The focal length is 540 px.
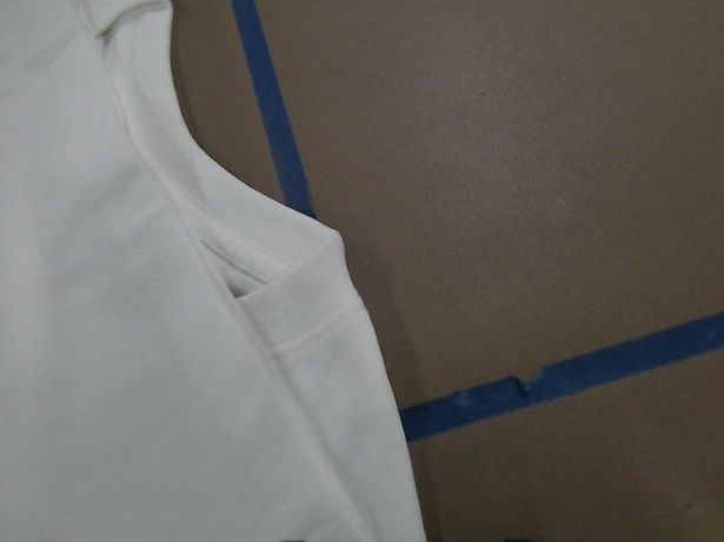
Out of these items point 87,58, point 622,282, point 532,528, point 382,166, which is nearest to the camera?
point 532,528

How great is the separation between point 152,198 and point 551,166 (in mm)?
147

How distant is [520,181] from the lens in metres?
0.19

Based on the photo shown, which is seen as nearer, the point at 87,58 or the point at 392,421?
the point at 392,421

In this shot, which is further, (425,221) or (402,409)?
(425,221)

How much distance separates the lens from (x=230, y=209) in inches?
7.90

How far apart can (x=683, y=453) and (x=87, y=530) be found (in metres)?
0.17

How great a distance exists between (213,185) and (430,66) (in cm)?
9.6

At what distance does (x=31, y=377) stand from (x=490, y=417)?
0.504 ft

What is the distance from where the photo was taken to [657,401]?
0.515 ft

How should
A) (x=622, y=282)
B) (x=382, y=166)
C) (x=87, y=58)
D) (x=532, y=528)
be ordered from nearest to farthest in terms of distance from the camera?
1. (x=532, y=528)
2. (x=622, y=282)
3. (x=382, y=166)
4. (x=87, y=58)

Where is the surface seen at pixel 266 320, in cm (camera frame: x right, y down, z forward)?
(-3.2, 1.6, 18.0)

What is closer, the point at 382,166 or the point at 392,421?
the point at 392,421

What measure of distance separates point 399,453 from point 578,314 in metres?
0.07

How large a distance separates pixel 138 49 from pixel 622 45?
0.20 meters

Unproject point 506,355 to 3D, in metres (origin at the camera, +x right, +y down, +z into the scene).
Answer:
(0.045, 0.026, 0.168)

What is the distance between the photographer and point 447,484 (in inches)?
6.16

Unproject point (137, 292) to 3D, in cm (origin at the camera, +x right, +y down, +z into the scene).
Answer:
(-8.0, 0.8, 19.2)

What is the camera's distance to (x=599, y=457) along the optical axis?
0.15 meters

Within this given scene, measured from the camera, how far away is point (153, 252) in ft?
0.65

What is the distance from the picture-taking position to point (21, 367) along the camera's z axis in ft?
0.62

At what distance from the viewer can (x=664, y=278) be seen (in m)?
0.17

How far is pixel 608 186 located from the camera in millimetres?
184
